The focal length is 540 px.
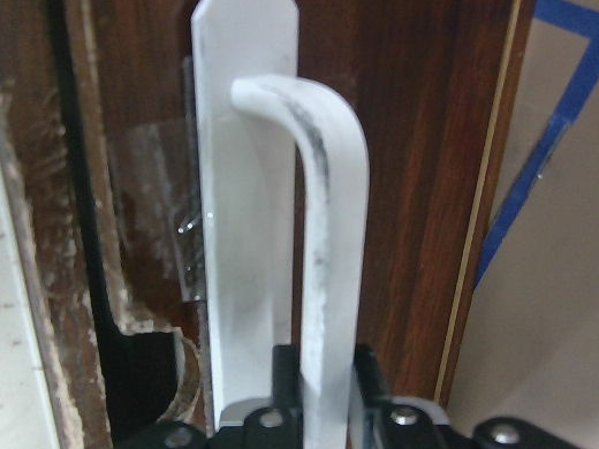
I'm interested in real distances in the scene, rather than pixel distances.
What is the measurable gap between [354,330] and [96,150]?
7.3 centimetres

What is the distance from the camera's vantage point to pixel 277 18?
12.6 centimetres

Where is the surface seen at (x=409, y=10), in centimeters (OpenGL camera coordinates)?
(3.5, 6.8, -17.5)

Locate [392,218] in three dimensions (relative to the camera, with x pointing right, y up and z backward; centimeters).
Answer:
(3.6, 0.2, -21.1)

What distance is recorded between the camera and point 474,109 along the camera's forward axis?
223mm

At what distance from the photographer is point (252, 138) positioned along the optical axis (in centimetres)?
13.0

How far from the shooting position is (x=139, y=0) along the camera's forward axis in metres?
0.110

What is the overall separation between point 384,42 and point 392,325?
0.124 meters

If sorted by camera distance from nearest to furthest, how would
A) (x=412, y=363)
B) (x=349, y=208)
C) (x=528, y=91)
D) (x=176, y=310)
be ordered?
1. (x=349, y=208)
2. (x=176, y=310)
3. (x=528, y=91)
4. (x=412, y=363)

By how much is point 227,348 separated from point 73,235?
0.171 ft

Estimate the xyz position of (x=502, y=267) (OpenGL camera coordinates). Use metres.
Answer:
(0.099, -0.021, -0.264)

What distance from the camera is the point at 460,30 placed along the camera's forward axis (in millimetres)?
198

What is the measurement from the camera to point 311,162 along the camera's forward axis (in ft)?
0.363

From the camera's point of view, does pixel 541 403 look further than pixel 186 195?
Yes

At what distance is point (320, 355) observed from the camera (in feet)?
0.422

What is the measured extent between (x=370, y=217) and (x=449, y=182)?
1.93 inches

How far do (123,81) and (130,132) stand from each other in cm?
1.1

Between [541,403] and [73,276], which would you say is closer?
[73,276]

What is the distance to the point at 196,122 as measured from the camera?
12.5 cm

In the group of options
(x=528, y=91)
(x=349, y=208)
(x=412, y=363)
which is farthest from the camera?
(x=412, y=363)

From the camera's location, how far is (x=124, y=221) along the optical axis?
0.125 meters

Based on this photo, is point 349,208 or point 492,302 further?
point 492,302

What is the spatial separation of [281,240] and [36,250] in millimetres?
61
